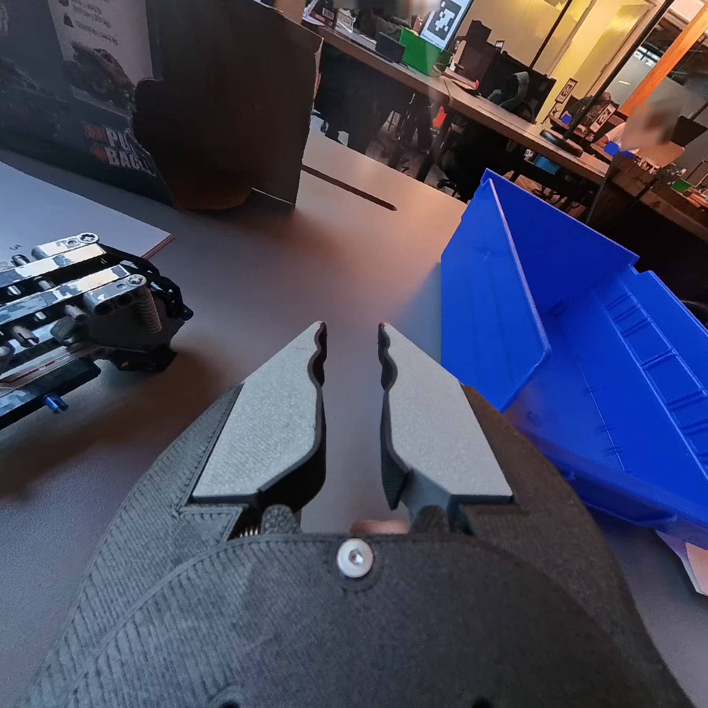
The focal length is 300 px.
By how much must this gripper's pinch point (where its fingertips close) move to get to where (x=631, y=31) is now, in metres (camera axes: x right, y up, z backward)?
(3.887, 4.508, -4.008)

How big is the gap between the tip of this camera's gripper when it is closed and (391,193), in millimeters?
395

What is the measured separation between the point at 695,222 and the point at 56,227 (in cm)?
274.8

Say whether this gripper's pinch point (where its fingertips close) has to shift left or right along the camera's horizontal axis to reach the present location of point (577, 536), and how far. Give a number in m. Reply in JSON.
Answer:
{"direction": "right", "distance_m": 0.043}

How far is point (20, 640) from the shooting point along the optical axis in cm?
10.0

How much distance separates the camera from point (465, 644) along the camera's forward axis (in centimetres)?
4.1

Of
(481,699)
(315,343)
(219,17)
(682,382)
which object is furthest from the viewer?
(682,382)

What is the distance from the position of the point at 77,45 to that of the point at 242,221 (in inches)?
5.38

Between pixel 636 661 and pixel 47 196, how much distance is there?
14.10 inches

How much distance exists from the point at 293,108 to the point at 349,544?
0.32 m

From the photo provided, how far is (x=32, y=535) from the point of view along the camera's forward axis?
0.12 metres

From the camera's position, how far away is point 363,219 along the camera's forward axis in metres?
0.38

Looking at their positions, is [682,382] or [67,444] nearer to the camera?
[67,444]

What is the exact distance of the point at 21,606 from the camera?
0.344ft

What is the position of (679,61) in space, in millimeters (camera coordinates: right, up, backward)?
(4298, 3864, -3923)

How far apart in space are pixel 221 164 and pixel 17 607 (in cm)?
30.5

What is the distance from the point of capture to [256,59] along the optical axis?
21.8 centimetres

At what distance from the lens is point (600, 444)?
0.27m

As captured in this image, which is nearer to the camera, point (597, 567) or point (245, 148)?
point (597, 567)

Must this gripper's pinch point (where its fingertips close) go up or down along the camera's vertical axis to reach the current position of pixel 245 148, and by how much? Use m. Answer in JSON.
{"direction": "up", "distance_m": 0.170}

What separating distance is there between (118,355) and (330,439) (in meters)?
0.12

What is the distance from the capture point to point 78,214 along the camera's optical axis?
0.722ft

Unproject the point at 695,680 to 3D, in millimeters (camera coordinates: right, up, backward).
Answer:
(197, -188, -171)

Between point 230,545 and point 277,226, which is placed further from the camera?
point 277,226

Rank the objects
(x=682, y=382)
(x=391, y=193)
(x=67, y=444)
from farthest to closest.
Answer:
1. (x=391, y=193)
2. (x=682, y=382)
3. (x=67, y=444)

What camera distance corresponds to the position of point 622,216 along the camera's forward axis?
1776 millimetres

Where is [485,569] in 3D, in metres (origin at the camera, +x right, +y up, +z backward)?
(0.021, -0.035, -0.049)
